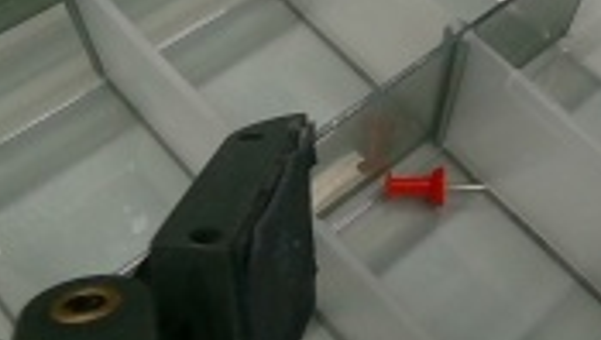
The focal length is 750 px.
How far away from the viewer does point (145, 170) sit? 17.6 centimeters
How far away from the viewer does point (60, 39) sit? 19.2 centimeters
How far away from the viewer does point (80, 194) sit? 17.4 centimeters
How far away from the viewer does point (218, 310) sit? 6.3 centimeters
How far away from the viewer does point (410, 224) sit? 16.7 centimeters
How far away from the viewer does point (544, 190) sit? 15.1 centimeters
